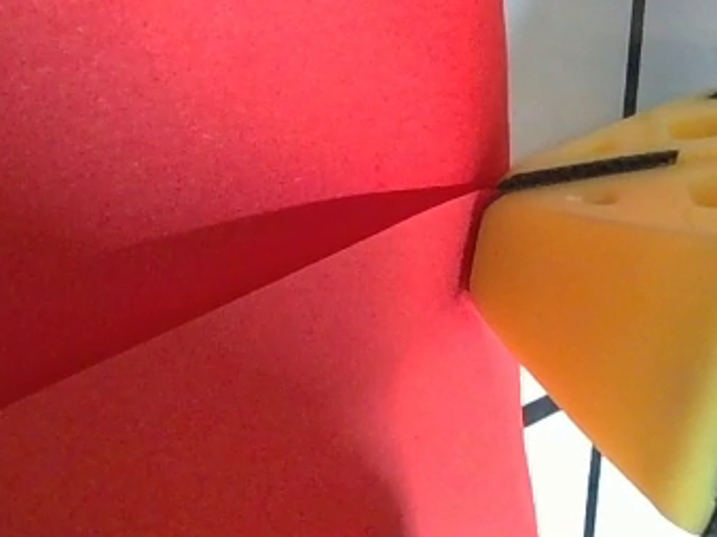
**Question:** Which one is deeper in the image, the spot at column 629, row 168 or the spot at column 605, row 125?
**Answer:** The spot at column 605, row 125, I'd say.

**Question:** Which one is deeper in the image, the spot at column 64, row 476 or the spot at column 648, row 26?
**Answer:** The spot at column 648, row 26, I'd say.

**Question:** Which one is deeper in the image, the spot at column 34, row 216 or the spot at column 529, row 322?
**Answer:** The spot at column 529, row 322, I'd say.

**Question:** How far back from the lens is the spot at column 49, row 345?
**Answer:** It's 70 mm away.

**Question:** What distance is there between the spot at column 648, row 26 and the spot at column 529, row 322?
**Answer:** It's about 59 mm.

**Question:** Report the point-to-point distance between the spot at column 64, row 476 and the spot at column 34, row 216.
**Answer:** Around 22 mm.

